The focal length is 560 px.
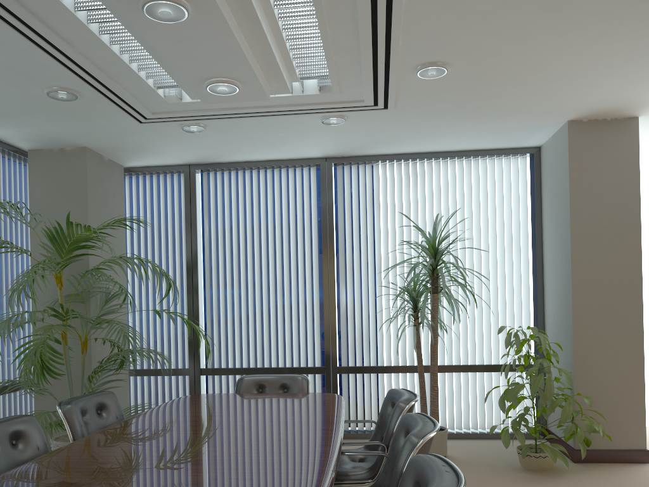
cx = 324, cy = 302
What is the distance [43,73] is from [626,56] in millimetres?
3850

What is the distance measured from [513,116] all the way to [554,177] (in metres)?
0.89

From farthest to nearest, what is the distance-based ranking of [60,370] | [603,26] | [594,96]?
[60,370]
[594,96]
[603,26]

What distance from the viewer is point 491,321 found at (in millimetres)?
6015

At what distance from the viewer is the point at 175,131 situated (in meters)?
5.01

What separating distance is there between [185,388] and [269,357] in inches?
41.3

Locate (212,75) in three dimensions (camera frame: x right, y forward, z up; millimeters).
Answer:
(-671, 3353, 1366)

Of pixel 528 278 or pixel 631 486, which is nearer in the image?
pixel 631 486

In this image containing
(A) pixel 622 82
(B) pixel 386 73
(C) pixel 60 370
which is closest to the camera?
(B) pixel 386 73

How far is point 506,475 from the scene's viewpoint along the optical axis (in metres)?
4.67

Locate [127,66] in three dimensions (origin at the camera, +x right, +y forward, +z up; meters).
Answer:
(-1.28, 3.61, 1.53)

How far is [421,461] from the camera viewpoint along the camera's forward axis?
2.18m

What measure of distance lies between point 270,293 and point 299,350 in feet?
2.31

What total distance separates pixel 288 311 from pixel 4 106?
322 centimetres

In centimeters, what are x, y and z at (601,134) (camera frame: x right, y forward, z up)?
(245, 494, 149)

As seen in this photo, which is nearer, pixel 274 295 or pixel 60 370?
pixel 60 370

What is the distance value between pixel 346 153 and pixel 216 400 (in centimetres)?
301

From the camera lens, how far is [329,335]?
19.8 feet

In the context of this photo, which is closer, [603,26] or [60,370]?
[603,26]

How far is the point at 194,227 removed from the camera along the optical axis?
6172 mm

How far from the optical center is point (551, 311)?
220 inches

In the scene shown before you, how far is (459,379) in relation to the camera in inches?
236

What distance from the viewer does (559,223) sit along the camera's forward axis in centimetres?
526
